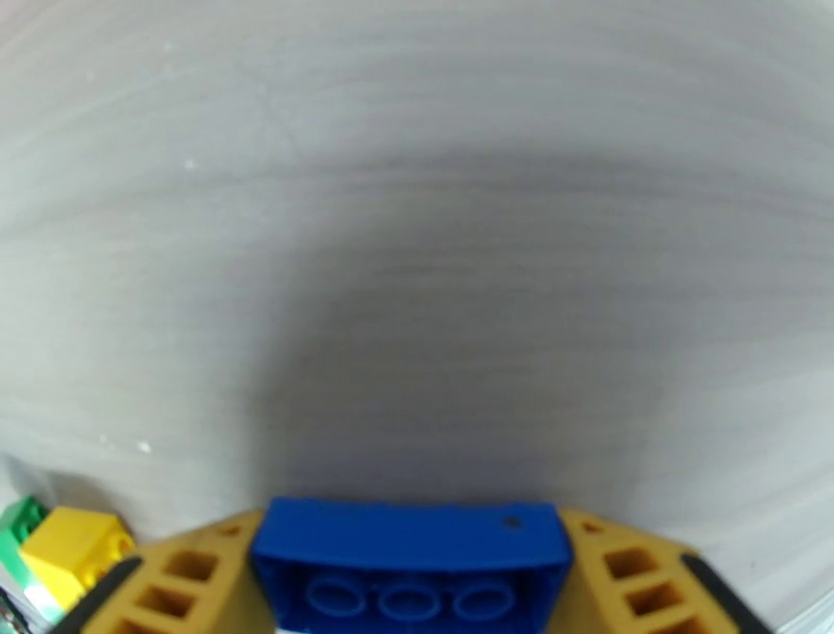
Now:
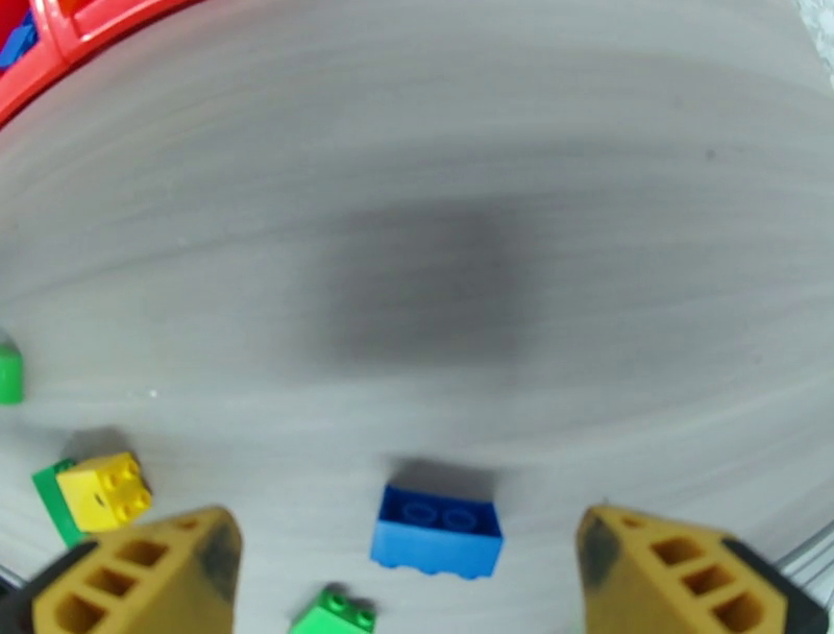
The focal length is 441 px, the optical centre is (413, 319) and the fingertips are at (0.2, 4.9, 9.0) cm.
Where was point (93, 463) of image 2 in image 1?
[71, 520]
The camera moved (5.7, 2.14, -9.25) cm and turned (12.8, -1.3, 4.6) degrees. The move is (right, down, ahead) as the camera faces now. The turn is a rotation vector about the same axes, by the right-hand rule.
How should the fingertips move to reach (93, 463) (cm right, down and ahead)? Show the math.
Match in image 1: (71, 520)
Lens distortion: too large to triangulate
Depth ≈ 16.5 cm
Right of the camera ≈ -16.4 cm
Down from the camera ≈ 7.3 cm
From the fingertips = (right, down, depth) − fingertips = (-16.4, 7.3, 16.5) − (0.2, 4.9, 9.0) = (-16.6, 2.4, 7.5) cm
Would closing now pinch that exact spot? no
